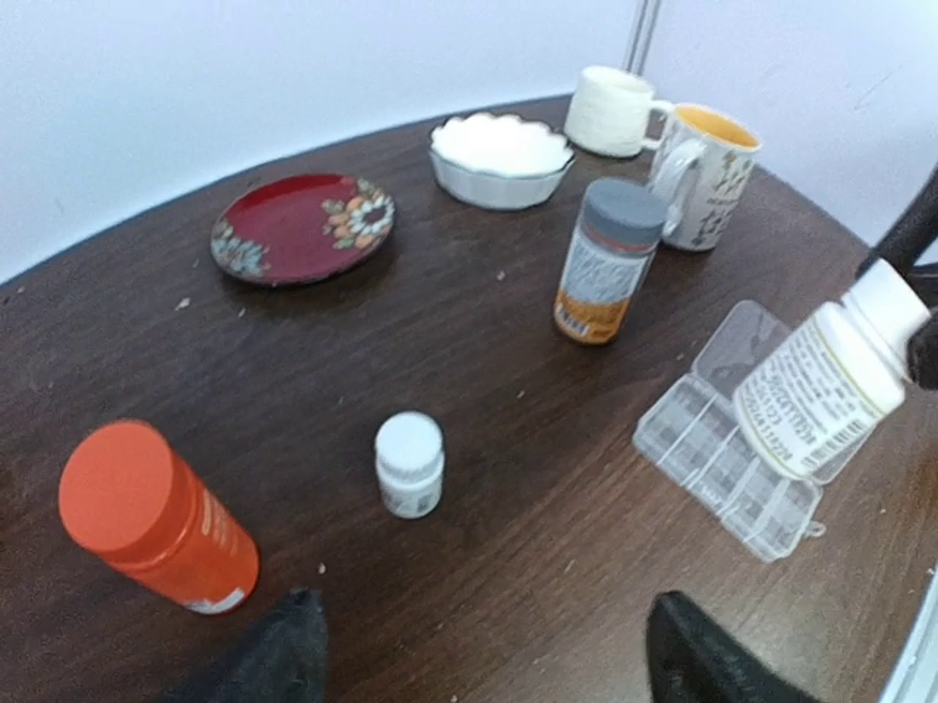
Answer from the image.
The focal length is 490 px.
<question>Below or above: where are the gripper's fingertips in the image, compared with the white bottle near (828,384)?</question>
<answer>below</answer>
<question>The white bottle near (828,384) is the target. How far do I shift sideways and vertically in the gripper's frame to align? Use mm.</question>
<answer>right: 82 / up: 42</answer>
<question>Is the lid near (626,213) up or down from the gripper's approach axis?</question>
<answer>up</answer>
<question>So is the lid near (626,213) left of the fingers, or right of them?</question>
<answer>right</answer>
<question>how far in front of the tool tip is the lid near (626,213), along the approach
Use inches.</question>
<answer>8.6</answer>
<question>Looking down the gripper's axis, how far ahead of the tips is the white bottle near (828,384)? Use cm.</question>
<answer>2.6</answer>
